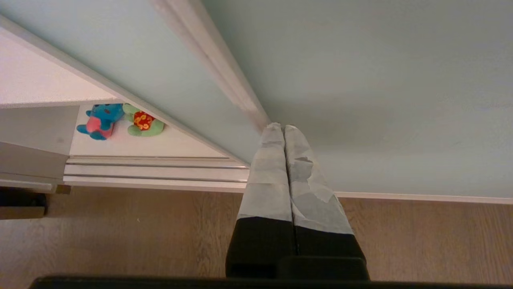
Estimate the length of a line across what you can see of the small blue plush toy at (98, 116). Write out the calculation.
Real size ≈ 10.0 cm
Edge pixels: (88, 110), (113, 125)
Size in the image = √((113 − 88)² + (125 − 110)²) = 29 px
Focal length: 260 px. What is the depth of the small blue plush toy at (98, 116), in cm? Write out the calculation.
Distance from the camera = focal length × real size ÷ size in the image = 260 × 10.0 ÷ 29 = 89.7 cm
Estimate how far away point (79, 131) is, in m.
0.889
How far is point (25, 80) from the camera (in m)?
0.423
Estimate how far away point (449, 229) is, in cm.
75.5
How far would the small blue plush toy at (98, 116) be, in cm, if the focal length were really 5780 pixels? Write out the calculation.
Distance from the camera = focal length × real size ÷ size in the image = 5780 × 10.0 ÷ 29 = 1993.1 cm
